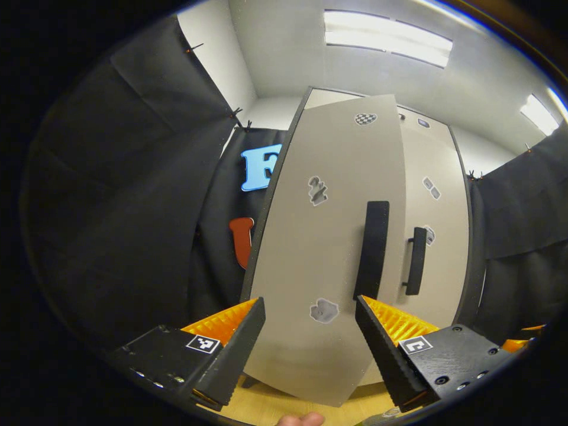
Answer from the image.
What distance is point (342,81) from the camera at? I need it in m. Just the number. 1.53
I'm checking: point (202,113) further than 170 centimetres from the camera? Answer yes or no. No.
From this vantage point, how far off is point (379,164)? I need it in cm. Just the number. 30
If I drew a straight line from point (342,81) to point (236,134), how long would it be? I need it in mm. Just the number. 1358
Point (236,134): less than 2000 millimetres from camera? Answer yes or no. Yes.
